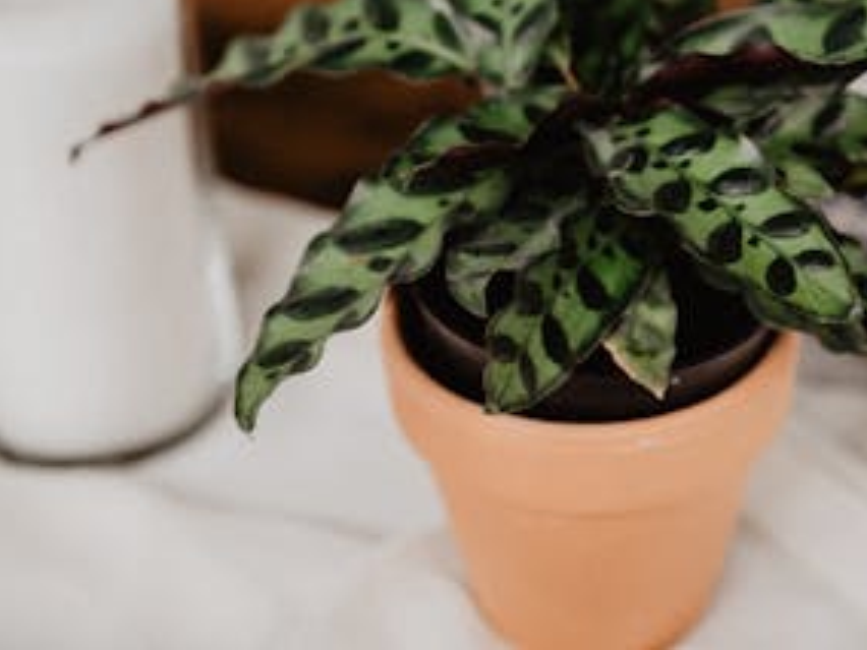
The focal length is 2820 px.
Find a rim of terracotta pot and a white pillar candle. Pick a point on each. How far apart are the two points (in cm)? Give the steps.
Rim of terracotta pot: pixel (593, 444), depth ~ 71.8 cm
White pillar candle: pixel (53, 224), depth ~ 81.0 cm
Gap across the image ~ 16.4 cm
Depth gap = 81.0 - 71.8 = 9.2 cm
Straight-line distance = sqrt(gap across the image**2 + depth gap**2) = sqrt(16.4**2 + 9.2**2) = 18.8 cm
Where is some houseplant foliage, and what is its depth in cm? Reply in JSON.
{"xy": [612, 141], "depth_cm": 71.5}
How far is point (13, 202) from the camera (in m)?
0.808
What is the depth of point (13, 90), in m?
0.793
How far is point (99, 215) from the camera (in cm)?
81.5
